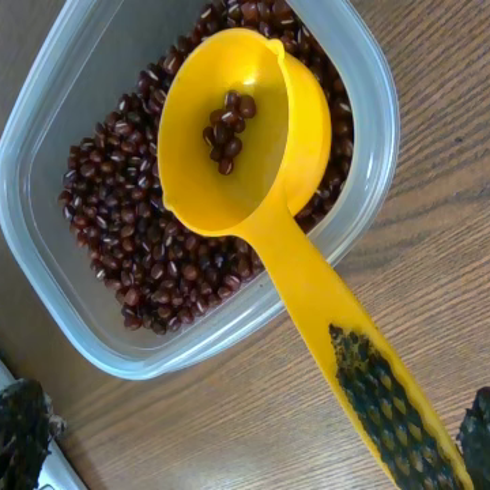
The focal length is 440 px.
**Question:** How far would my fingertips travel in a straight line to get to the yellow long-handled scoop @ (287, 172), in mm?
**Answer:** 63 mm.

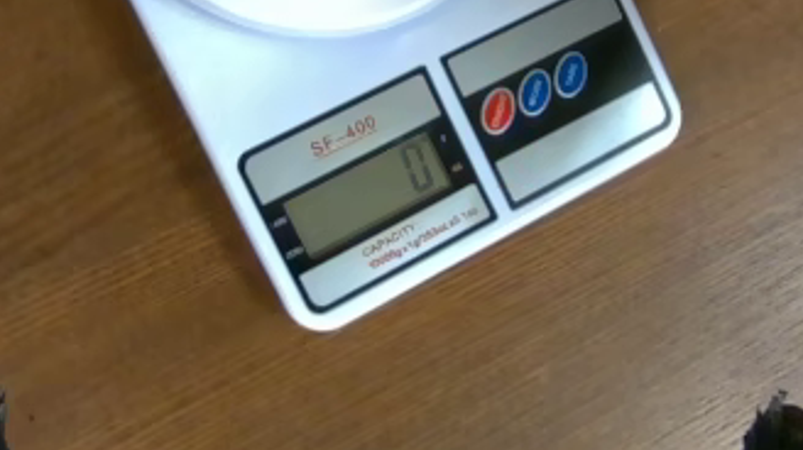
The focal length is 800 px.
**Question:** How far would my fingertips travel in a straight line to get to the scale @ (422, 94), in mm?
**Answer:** 172 mm.

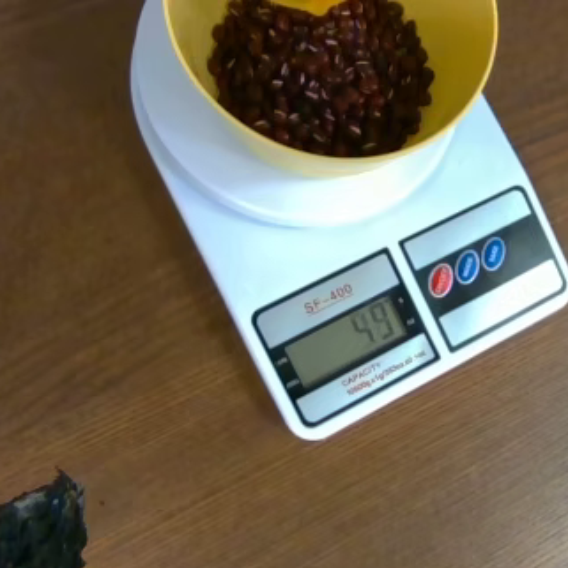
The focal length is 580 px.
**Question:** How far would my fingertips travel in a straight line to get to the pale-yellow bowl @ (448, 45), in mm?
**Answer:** 208 mm.

